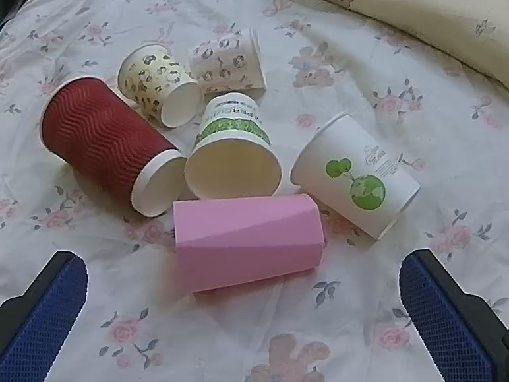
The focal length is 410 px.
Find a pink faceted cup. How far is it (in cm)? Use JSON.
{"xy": [247, 242], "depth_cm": 24.8}
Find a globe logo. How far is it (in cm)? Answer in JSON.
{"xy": [367, 191], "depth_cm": 26.8}
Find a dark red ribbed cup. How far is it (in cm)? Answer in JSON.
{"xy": [110, 143], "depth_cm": 31.4}
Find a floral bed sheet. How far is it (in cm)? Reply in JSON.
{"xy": [325, 350], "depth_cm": 23.5}
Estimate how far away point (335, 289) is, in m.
0.264
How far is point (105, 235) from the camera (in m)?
0.322
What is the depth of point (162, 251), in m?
0.308
